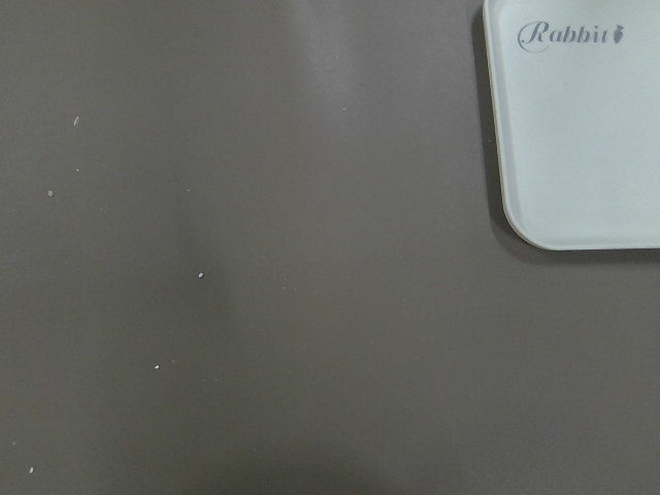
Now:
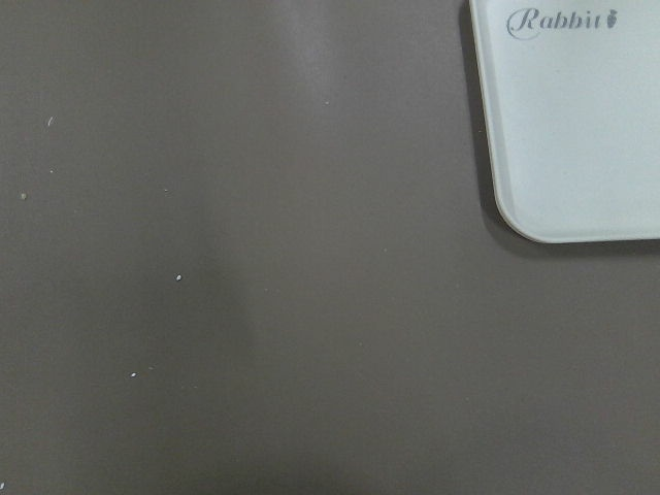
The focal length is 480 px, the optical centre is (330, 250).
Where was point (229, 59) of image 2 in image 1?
[250, 64]
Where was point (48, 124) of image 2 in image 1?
[75, 124]
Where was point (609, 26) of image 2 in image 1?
[616, 41]
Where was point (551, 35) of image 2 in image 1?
[559, 48]
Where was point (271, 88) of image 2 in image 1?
[290, 93]
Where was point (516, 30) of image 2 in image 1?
[526, 43]
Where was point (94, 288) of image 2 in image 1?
[119, 284]
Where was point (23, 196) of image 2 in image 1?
[50, 194]
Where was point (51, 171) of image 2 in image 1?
[77, 170]
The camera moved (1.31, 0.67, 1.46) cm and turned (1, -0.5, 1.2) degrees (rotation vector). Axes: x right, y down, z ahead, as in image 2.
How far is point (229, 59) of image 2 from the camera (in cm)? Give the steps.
Match in image 1: (250, 64)
Lens distortion: small
Corrected for the turn = (250, 64) rotated by (-1, 0.5, -1.2) degrees = (251, 75)
Parallax in x = 251 - 229 = 22 px
Pixels from centre = 251 - 330 = -79 px
Depth = (focal length * move right - pixels from centre * move ahead) / parallax = (480 * 1.31 - (-79) * 1.46) / 22 = (628.8 - (-115.34)) / 22 = 744.14 / 22 = 33.8 cm
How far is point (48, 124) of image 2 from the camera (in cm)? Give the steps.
Match in image 1: (75, 124)
Lens distortion: small
Corrected for the turn = (75, 124) rotated by (-1, 0.5, -1.2) degrees = (79, 139)
Parallax in x = 79 - 48 = 31 px
Pixels from centre = 79 - 330 = -251 px
Depth = (focal length * move right - pixels from centre * move ahead) / parallax = (480 * 1.31 - (-251) * 1.46) / 31 = (628.8 - (-366.46)) / 31 = 995.26 / 31 = 32.1 cm
